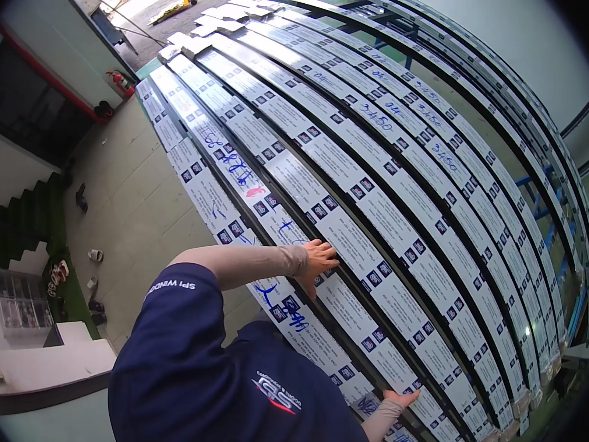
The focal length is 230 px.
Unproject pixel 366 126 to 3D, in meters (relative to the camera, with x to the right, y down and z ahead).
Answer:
(0.254, -0.327, 0.708)

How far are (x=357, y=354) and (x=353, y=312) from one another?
126mm

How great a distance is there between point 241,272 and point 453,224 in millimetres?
667

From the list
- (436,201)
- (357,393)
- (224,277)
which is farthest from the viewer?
(436,201)

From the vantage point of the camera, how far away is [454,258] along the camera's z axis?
1.924 ft

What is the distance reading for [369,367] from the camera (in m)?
0.519

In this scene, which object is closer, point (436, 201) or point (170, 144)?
point (436, 201)

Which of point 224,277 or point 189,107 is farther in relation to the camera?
point 189,107

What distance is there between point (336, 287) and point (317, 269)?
100 mm

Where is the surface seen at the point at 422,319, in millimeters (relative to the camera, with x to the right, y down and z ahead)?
(387, 291, 553)

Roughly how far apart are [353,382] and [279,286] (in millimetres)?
345

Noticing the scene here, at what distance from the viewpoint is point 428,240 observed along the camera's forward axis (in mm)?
607

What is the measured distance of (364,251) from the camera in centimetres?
61.3

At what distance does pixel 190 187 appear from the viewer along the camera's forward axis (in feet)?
2.107

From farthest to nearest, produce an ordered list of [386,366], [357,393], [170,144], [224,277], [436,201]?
[170,144], [436,201], [386,366], [357,393], [224,277]

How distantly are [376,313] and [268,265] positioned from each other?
36.2 cm

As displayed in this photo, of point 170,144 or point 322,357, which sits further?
point 170,144

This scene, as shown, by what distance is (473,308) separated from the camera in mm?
542

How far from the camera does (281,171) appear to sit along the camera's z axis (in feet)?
2.241

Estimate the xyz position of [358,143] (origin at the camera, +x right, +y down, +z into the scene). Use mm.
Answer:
(213, -252, 693)

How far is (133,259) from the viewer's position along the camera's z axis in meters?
1.645

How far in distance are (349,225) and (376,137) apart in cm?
32.6

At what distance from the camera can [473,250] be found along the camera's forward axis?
584mm
